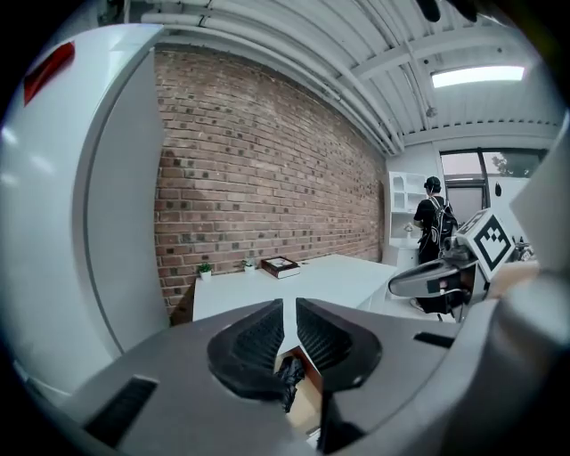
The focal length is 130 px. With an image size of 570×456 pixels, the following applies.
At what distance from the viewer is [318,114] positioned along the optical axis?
1149mm

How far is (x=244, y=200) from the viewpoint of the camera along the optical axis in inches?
31.78

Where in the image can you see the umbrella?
(290, 381)

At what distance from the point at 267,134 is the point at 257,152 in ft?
0.623

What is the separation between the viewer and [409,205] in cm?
167.0

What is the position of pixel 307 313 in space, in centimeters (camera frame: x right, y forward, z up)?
(1.6, 9.1, -6.4)

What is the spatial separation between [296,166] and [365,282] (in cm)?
95.8

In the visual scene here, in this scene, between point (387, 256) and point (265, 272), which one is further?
point (387, 256)

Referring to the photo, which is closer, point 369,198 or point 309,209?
point 309,209

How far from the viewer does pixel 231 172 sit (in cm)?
74.6

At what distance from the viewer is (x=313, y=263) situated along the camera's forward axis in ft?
3.374

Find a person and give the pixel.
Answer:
(433, 218)

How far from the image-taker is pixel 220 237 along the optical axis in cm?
73.5

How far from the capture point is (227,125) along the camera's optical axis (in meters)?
0.697

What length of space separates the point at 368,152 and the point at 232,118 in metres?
2.083

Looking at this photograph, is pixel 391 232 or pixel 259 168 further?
pixel 391 232

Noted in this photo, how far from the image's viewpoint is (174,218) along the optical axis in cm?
58.7

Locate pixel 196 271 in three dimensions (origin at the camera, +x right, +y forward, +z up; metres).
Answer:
(-0.514, 0.661, -0.236)

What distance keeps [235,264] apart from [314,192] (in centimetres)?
86.1
